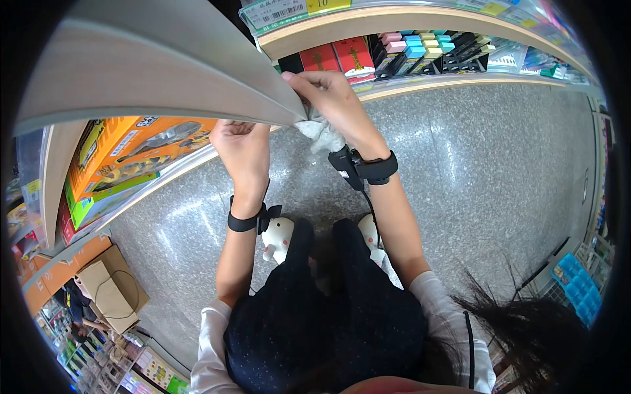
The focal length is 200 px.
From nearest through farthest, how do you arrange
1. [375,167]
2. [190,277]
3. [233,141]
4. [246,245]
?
[233,141] < [375,167] < [246,245] < [190,277]

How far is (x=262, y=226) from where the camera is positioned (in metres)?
0.262

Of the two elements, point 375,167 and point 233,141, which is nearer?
point 233,141

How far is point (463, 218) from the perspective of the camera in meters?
0.500

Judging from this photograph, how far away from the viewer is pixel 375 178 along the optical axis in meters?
0.245

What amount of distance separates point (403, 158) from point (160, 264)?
99.3 cm

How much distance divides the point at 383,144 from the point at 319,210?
327 mm

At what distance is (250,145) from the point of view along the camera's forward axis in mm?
203

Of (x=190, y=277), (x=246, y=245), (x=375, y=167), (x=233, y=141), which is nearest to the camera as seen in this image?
(x=233, y=141)

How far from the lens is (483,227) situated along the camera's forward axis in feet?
1.656

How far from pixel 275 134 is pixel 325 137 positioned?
0.865 feet

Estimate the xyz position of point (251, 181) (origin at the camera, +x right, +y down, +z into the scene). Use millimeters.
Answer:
(-68, -14, 214)

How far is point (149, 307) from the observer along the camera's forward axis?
0.780 metres

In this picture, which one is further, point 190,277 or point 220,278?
point 190,277

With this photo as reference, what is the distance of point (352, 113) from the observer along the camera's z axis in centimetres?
20.9

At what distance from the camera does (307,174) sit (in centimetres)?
51.0

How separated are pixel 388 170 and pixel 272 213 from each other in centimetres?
16.8

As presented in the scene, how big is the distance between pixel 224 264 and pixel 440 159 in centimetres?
55.0

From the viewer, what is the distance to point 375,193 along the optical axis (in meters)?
0.275

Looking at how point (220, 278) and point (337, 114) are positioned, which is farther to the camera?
point (220, 278)

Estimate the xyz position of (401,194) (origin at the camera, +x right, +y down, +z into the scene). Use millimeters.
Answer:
(122, 1, 261)

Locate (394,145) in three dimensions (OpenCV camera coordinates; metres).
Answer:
(0.200, -0.121, 0.463)

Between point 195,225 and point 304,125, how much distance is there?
0.543 meters
